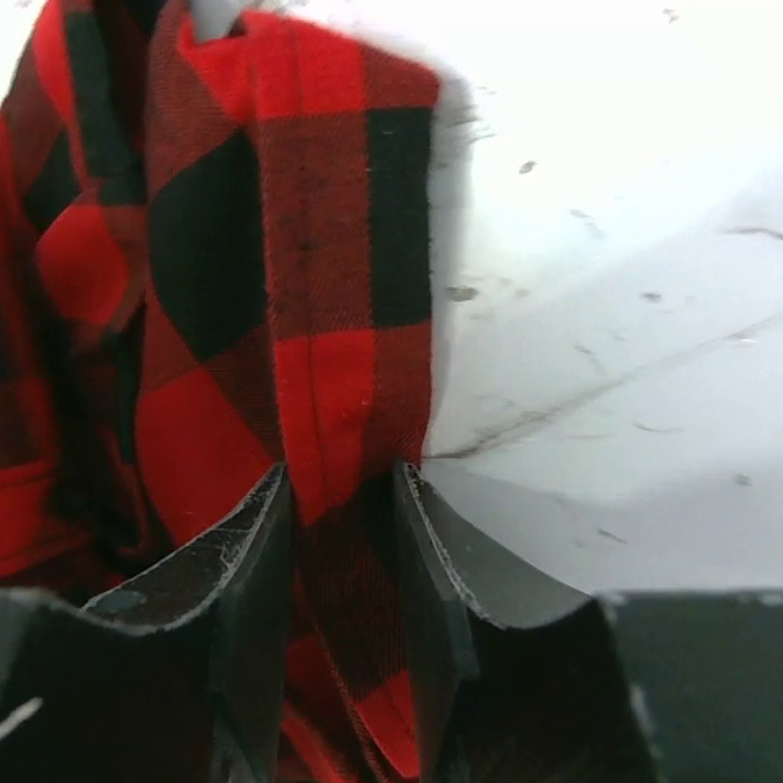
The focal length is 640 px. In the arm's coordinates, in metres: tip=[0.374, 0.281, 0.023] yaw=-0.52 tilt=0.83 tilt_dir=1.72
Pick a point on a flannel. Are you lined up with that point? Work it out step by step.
Flannel: at (162, 297)
Spot straight below the gripper: (344, 482)
Offset right in the picture ≈ -0.040 m
Offset up in the picture ≈ 0.042 m
Picture right, in the arm's axes = (cos(yaw), sin(yaw)) = (cos(-0.52), sin(-0.52)) = (0.868, -0.497)
Picture up, in the arm's axes = (-sin(yaw), cos(yaw)) = (0.497, 0.868)
Move = offset right × picture right + offset up × picture up = -0.040 × (0.868, -0.497) + 0.042 × (0.497, 0.868) = (-0.014, 0.056) m
Goal = tip + move = (0.374, 0.281) + (-0.014, 0.056) = (0.360, 0.337) m
Distance to move = √((-0.014)² + 0.056²) = 0.058 m
Lined up (within 0.02 m)? 0.058 ≥ 0.02, so no
